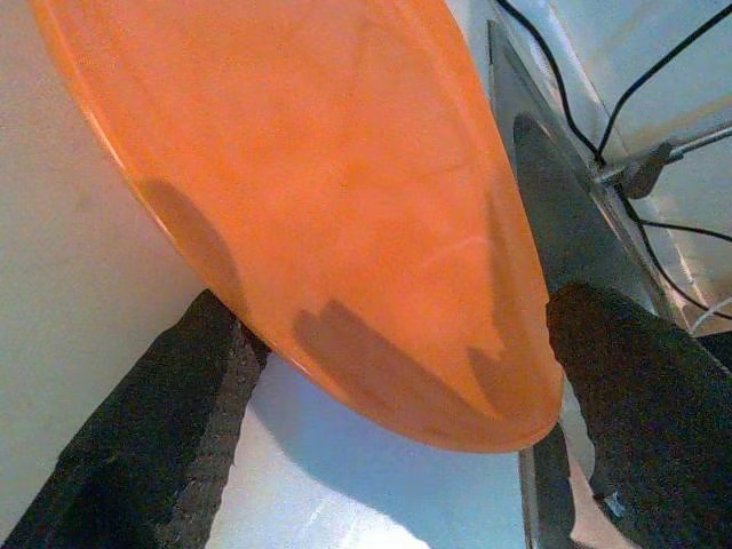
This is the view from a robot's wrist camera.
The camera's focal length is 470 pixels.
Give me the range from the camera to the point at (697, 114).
51.9 centimetres

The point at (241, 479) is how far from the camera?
9.4 centimetres

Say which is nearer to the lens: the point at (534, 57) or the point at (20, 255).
The point at (20, 255)

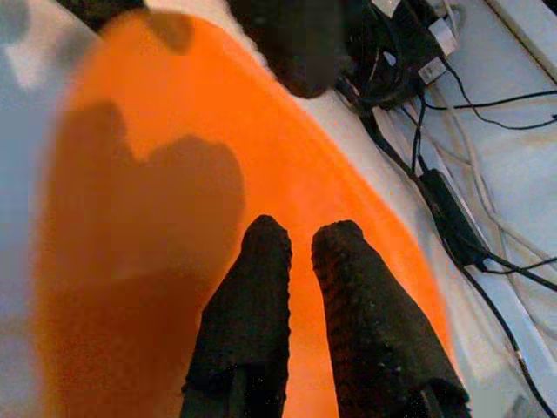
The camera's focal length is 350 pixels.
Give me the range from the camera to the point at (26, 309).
7.4 centimetres

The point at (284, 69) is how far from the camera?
7.6 centimetres

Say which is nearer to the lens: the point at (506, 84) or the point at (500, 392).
The point at (500, 392)

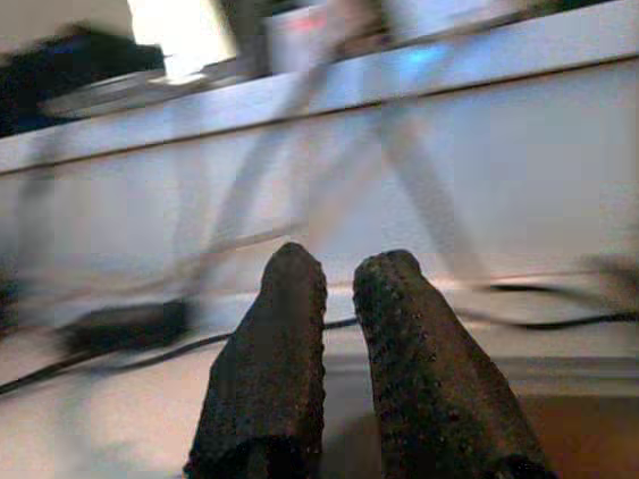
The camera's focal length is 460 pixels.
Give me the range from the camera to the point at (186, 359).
42.1 centimetres

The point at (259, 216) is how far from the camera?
42.5 centimetres

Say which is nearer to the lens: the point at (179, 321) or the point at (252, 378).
The point at (252, 378)

